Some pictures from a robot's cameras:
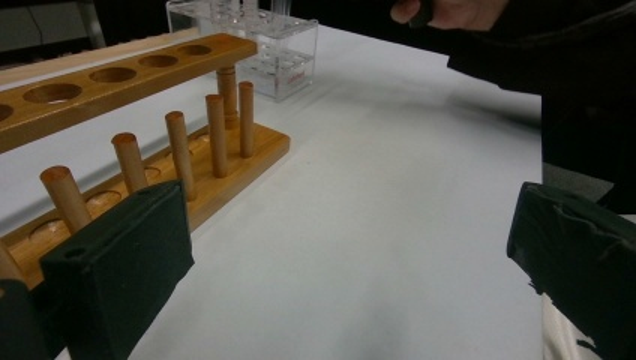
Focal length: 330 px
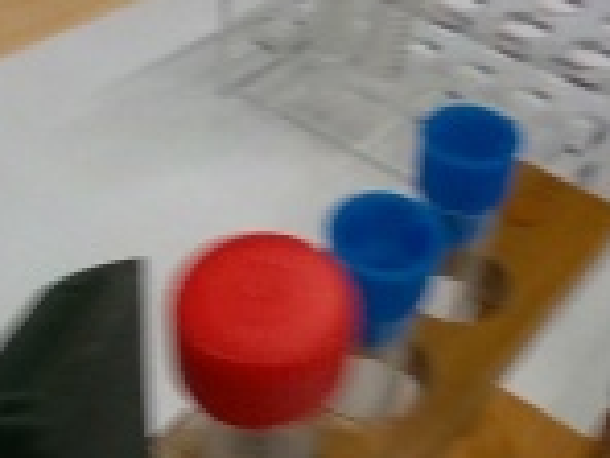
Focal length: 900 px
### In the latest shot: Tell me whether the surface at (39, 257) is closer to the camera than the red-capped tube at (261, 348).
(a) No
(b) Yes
a

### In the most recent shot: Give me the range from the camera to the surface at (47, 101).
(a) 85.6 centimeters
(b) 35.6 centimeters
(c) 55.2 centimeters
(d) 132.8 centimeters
b

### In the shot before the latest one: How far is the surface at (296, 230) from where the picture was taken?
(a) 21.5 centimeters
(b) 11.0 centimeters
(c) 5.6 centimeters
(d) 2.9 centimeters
a

